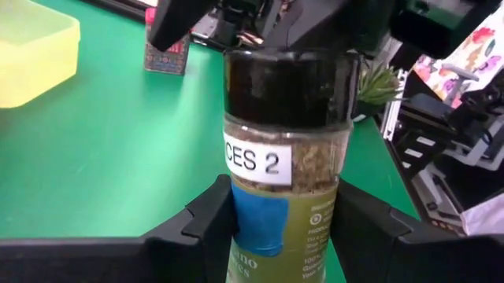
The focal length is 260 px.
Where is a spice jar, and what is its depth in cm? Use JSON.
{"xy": [291, 87], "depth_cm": 6.6}
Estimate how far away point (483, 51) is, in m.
1.999
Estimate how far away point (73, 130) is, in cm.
27.2
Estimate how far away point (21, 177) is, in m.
0.219
